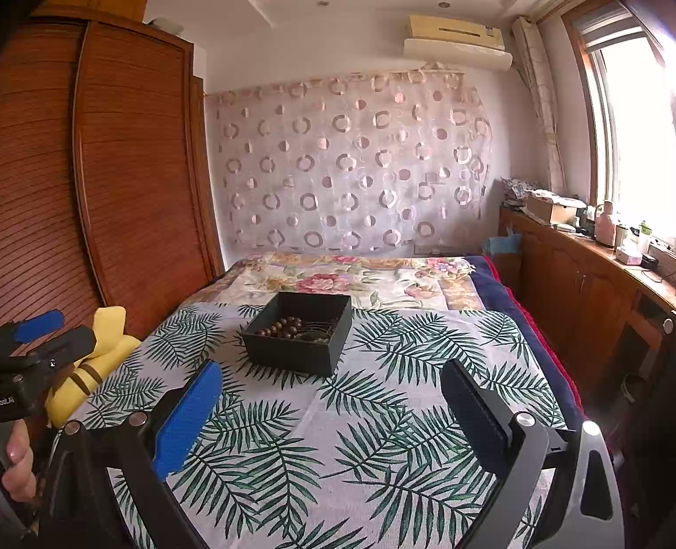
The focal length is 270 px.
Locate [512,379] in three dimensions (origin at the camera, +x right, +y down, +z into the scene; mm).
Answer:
(235, 137, 287)

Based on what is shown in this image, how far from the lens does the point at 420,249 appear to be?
2158 mm

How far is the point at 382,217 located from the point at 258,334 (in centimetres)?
187.9

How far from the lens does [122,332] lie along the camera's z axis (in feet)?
1.860

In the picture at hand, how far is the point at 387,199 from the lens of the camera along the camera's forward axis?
205.5cm

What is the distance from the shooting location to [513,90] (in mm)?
1496

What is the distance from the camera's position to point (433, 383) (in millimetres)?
307

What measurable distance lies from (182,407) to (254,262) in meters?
1.489

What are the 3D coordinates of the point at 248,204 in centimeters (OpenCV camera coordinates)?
(-77.7, -61.8, 221.0)

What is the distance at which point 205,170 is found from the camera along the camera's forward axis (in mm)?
2044

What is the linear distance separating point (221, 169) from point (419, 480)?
2482 millimetres

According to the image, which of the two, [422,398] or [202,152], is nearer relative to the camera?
[422,398]

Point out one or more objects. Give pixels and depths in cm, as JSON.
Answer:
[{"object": "beads", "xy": [285, 326], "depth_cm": 42.2}]

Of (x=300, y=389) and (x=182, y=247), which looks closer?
(x=300, y=389)

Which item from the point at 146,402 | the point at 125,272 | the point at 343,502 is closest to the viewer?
the point at 343,502

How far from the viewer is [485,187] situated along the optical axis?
1.870m

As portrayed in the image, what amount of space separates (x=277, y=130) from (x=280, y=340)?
6.842ft

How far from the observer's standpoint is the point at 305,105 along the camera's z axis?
1.841 meters
